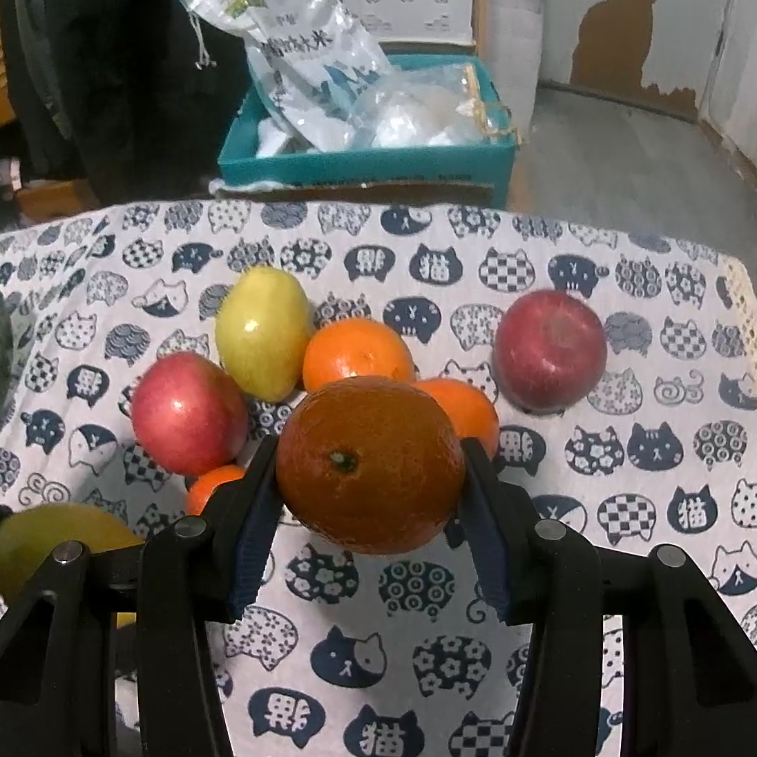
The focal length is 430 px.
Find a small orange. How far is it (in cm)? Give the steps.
Position in the image: (351, 347)
Edge pixels: (304, 357), (407, 347)
Size in pixels = sqrt((407 - 304)^2 + (357 - 347)^2) = 103 px
Real size: about 5.9 cm
Distance from the camera = focal length * real size / size in pixels = 430 * 5.9 / 103 = 24.6 cm
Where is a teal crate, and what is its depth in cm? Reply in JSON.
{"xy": [482, 164], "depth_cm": 44.5}
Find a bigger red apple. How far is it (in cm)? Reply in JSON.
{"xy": [190, 419], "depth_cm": 20.4}
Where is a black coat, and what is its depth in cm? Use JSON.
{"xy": [148, 117], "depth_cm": 55.8}
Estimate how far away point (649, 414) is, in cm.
24.1
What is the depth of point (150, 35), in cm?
44.8
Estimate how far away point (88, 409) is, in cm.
26.5
